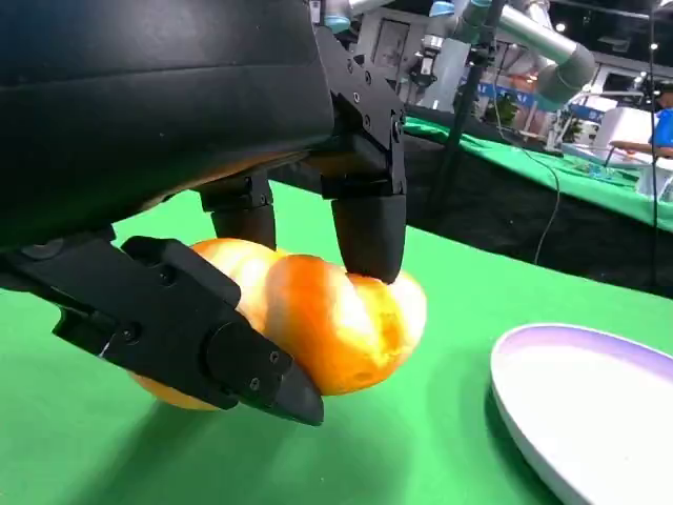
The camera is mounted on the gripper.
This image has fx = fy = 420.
Where along the depth axis is the surface at (222, 339), counting from the camera? Tell me briefly.

The surface at (222, 339) sits 0.094 m from the camera.

please estimate depth for the surface at (497, 311)
Tell me briefly.

From where the picture was taken, the surface at (497, 311) is about 0.375 m away.

How far is the surface at (569, 16) from me, looking through this camera? Tell me briefly.

In this image, the depth of the surface at (569, 16) is roughly 4.840 m.

I need the actual distance from the surface at (572, 429) to the surface at (222, 339), not the on-screen one. Tell me briefly.

Measured in 3D, the distance from the surface at (572, 429) to the surface at (222, 339) is 0.226 m.

